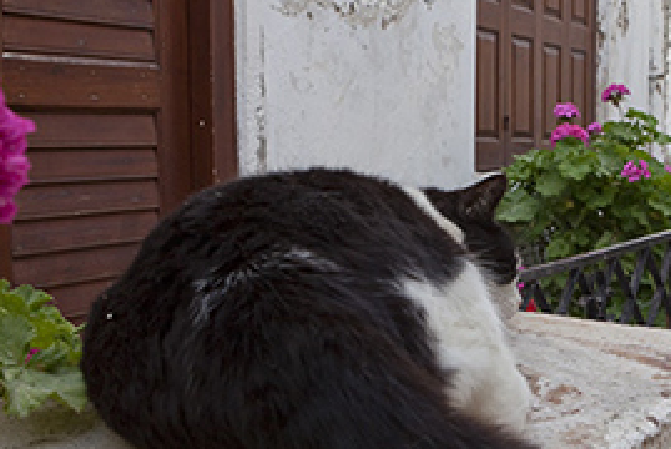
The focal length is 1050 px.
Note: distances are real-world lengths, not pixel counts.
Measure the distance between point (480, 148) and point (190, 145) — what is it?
2228mm

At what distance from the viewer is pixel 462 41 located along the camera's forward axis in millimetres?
5098

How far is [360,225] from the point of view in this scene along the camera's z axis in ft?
4.72

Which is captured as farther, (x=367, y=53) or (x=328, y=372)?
(x=367, y=53)

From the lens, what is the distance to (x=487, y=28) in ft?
18.1

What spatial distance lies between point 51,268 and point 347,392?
7.70 feet

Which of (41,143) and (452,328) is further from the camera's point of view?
(41,143)

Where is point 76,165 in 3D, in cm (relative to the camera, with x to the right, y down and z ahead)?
(-79, -18, 337)

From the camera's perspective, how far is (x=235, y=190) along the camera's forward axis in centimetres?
154

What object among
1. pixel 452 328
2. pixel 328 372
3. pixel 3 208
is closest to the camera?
pixel 3 208

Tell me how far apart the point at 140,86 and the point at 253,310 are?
2.46m

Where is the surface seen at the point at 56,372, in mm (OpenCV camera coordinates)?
(-411, 222, 1622)

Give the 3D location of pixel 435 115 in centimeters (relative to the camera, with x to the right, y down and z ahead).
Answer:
(47, -51, 494)

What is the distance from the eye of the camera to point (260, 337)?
3.95 ft

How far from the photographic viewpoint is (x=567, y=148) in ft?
14.7

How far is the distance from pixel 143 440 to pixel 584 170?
3.30m

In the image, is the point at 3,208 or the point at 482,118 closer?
the point at 3,208

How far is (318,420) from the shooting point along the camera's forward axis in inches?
44.9

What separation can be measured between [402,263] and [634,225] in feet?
10.5

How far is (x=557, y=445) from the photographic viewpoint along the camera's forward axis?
54.4 inches

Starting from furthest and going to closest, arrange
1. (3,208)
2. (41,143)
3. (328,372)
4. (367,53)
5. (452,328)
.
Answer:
(367,53) > (41,143) > (452,328) > (328,372) > (3,208)

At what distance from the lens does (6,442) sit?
62.3 inches

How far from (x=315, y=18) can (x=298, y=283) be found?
9.75ft
